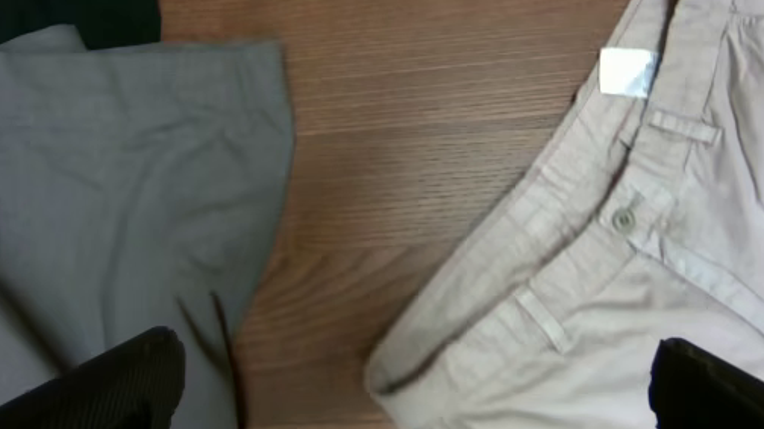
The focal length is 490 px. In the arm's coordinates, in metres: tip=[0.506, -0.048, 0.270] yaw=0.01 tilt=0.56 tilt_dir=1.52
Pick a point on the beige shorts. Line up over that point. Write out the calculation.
Beige shorts: pixel (696, 223)
Spot straight below the gripper: (406, 265)
Offset right in the picture: about 0.208 m
Offset up in the picture: about 0.032 m
Picture right, in the arm's axes = (cos(yaw), sin(yaw)) = (cos(0.01), sin(0.01)) = (1.000, 0.010)
Picture up, in the arm's axes = (-sin(yaw), cos(yaw)) = (-0.010, 1.000)
Move = offset right * picture right + offset up * picture up = 0.208 * (1.000, 0.010) + 0.032 * (-0.010, 1.000) = (0.208, 0.034) m
New position = tip + move = (0.506, -0.048) + (0.208, 0.034) = (0.714, -0.014) m
Distance to move = sqrt(0.208^2 + 0.034^2) = 0.211 m
Lined up to begin with (within 0.02 m)? 0.211 >= 0.02, so no
